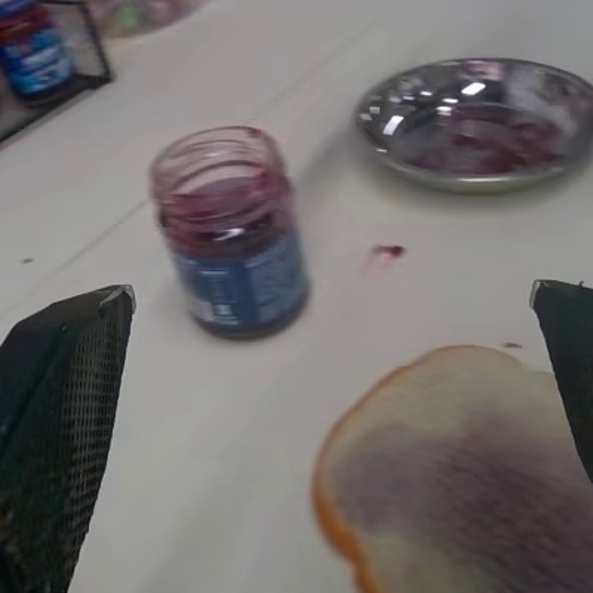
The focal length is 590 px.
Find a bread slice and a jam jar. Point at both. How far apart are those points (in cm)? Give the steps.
Bread slice: at (479, 485), depth ≈ 18.2 cm
Jam jar: at (230, 230), depth ≈ 21.7 cm
Gap in the image plane ≈ 11.5 cm
Depth gap = 21.7 − 18.2 = 3.5 cm
Total distance = √(gap in the image plane² + depth gap²) = √(11.5² + 3.5²) = 12.0 cm
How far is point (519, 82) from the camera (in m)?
0.353
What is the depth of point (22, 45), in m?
0.444
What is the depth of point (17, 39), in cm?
44.0
